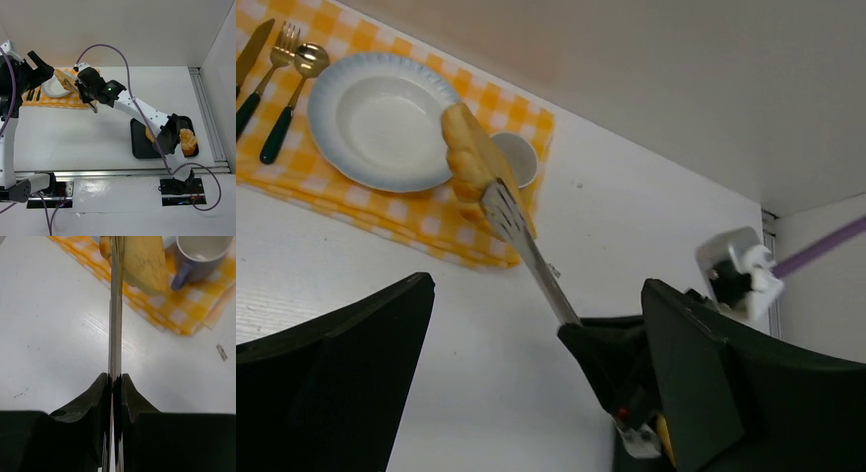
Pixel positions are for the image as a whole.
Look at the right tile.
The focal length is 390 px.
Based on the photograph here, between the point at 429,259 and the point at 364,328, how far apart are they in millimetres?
458

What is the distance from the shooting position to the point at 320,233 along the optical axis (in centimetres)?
48.0

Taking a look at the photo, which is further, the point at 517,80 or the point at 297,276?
the point at 517,80

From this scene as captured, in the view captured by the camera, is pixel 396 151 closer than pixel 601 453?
Yes

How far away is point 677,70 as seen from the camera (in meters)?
0.599

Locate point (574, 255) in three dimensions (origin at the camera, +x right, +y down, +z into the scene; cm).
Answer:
(3.9, 2.6, 65.5)

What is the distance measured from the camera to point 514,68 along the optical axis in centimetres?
63.7

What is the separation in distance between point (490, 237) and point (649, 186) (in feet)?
1.228

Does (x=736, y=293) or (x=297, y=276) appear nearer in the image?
(x=736, y=293)

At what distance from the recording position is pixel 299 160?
0.481 m

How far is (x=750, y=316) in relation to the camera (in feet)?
0.688

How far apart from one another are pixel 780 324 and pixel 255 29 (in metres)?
1.133

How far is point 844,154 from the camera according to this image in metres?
0.734

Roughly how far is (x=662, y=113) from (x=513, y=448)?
0.598 metres

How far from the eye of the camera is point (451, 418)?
1.632ft

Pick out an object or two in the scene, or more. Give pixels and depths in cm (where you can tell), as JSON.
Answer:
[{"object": "mug", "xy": [514, 158]}, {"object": "golden bread roll", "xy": [467, 158], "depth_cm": 33.2}, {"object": "white plate", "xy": [364, 178], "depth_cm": 48.1}]

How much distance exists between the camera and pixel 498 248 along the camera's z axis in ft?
1.885

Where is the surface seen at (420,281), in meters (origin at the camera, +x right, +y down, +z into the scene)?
(-0.046, 0.015, 0.136)
